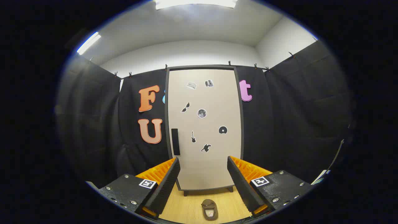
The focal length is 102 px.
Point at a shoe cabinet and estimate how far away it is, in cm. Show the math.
Location: (205, 161)
Edges: (168, 129), (243, 126)
Size in pixels = √((243 − 168)² + (129 − 126)²) = 75 px
Actual size ≈ 34.0 cm
Depth = focal length × actual size ÷ size in pixels = 102 × 34.0 ÷ 75 = 46.2 cm
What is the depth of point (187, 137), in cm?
44.0
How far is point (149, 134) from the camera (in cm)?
95.0
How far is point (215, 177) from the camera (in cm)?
43.3
